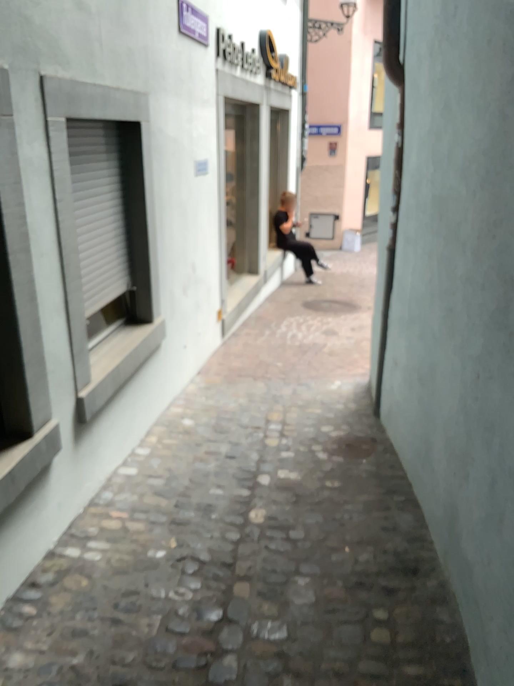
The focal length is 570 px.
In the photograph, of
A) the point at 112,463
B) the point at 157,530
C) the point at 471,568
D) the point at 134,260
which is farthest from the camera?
the point at 134,260

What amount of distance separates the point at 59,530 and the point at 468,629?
1669 mm

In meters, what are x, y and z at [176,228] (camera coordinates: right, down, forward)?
(-0.56, -0.76, 4.05)

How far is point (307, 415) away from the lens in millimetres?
3869

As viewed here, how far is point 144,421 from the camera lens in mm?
3551

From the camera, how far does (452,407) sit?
2176mm

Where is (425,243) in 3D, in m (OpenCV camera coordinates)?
(0.76, -0.41, 2.57)

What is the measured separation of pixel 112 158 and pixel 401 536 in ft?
7.85

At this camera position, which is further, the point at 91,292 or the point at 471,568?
the point at 91,292

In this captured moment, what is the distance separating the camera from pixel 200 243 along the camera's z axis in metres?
4.72

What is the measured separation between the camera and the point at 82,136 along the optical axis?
8.86 ft

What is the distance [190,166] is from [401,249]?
1.93 m

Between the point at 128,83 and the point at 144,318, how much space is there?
133 centimetres

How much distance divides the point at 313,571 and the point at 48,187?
6.06 feet

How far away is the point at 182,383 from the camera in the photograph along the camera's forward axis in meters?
4.32

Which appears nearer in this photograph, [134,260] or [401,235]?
[401,235]

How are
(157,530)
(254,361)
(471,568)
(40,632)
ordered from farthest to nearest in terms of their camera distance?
(254,361) > (157,530) > (40,632) > (471,568)

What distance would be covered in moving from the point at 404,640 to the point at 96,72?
2640 millimetres

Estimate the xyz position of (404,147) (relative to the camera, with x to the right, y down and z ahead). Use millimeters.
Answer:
(769, -974, 2979)

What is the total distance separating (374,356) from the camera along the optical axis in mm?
3717

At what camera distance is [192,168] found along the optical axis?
4383 mm

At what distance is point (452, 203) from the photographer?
215cm

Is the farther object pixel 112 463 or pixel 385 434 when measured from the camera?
pixel 385 434
